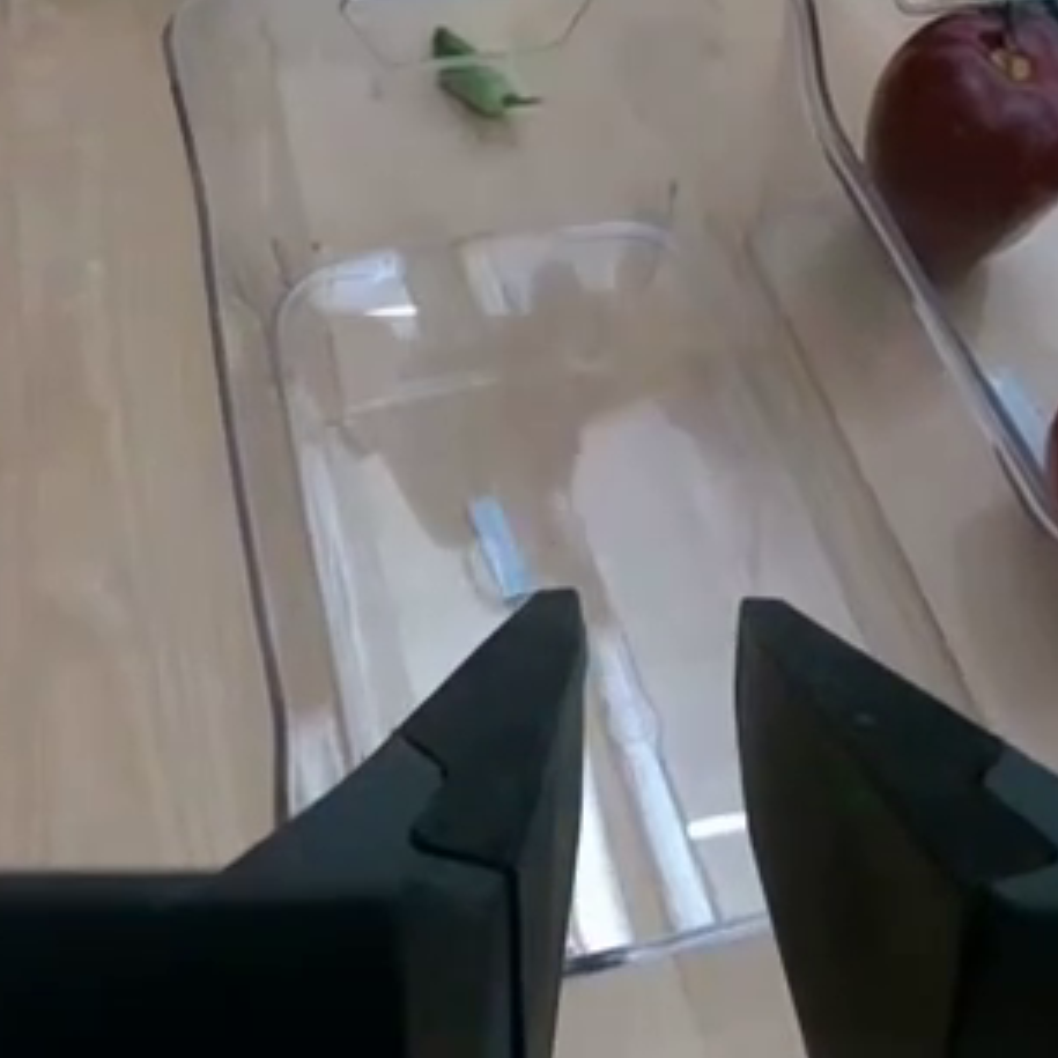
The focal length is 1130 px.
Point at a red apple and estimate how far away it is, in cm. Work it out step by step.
Location: (986, 116)
Endpoints: (915, 36), (1039, 212)
Apparent span = sqrt((1039 - 915)^2 + (212 - 36)^2) = 215 px
Real span: about 6.6 cm
Distance = focal length * real span / apparent span = 1130 * 6.6 / 215 = 34.7 cm
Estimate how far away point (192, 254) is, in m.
0.377
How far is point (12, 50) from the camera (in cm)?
42.4
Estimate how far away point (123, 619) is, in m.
0.307
